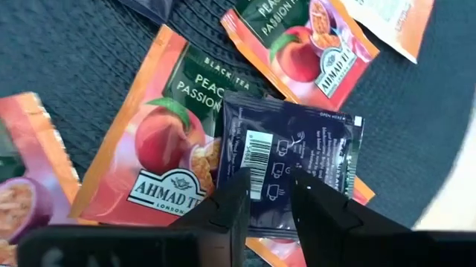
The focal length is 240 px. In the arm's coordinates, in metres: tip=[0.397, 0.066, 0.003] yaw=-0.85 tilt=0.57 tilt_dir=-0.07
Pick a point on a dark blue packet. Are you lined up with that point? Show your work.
Dark blue packet: at (294, 159)
Where the gripper would land: (260, 177)
Error right in the image ≈ 0.017 m
Error up in the image ≈ 0.007 m
Image right, in the arm's axes = (cos(yaw), sin(yaw)) = (cos(-0.85), sin(-0.85)) = (0.660, -0.751)
Image up, in the arm's axes = (-sin(yaw), cos(yaw)) = (0.751, 0.660)
Move = error right × image right + error up × image up = 0.017 × (0.660, -0.751) + 0.007 × (0.751, 0.660) = (0.016, -0.008) m
Target = tip + move = (0.397, 0.066) + (0.016, -0.008) = (0.413, 0.058) m
Distance to move = √(0.016² + (-0.008)²) = 0.018 m
Lined up (within 0.02 m)? 0.018 < 0.02, so yes
